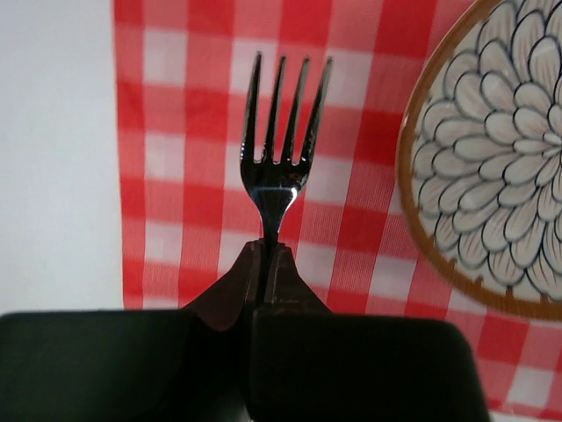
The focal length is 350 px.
Query: From the camera, how far is pixel (264, 209) in millimetres? Roughly is fine.
Result: ~136 millimetres
Query: From this vantage point, how far off is pixel (144, 38) in millimetres? Roughly is fine.
Result: ~216 millimetres
Query: Taking depth into account, what's the distance between pixel (262, 170) and pixel (144, 38) in millimetres? Roughly is fine.
Result: ~147 millimetres
Query: Which of the two, pixel (128, 199) or pixel (262, 170), is further from the camera?
Result: pixel (128, 199)
Query: As seen in the photo, which lies farther from the camera: pixel (488, 19) or pixel (558, 318)?
Result: pixel (558, 318)
Query: Let me know the depth of pixel (394, 260). In millimetres, please. Roughly is fine.
Result: ~244 millimetres
